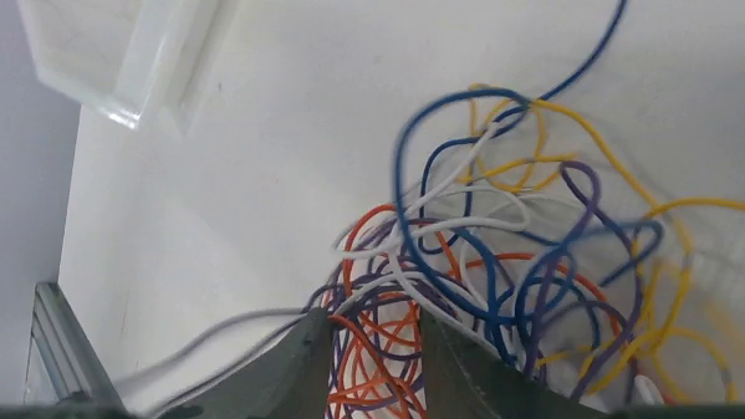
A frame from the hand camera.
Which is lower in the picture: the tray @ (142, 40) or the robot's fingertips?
the robot's fingertips
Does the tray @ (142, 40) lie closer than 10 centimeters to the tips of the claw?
no
